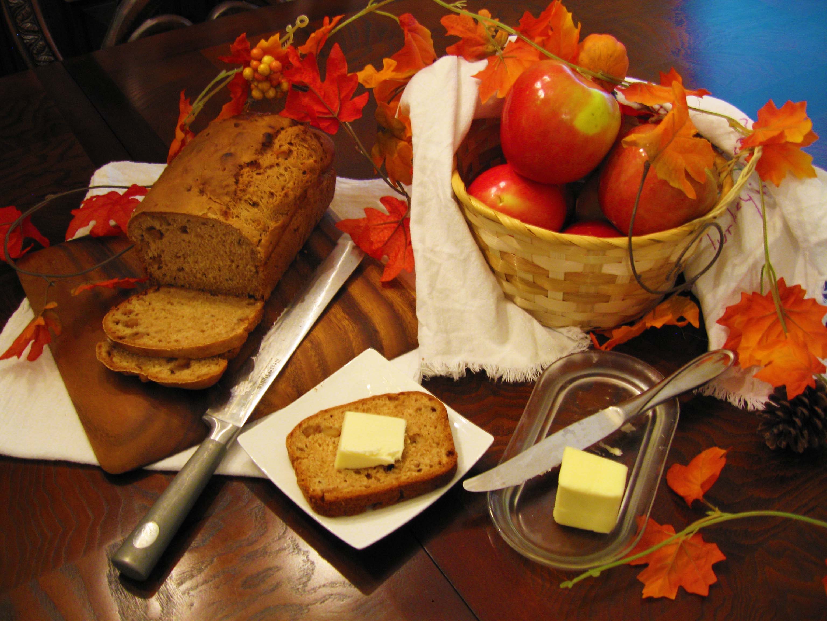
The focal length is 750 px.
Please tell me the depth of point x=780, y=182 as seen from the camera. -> 533 mm
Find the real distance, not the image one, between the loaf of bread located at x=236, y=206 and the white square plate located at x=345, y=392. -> 174 mm
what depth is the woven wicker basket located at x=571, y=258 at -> 517 mm
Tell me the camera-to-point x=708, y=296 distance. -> 564 mm
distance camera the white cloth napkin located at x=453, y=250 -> 571 mm
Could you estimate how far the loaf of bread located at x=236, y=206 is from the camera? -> 594 mm
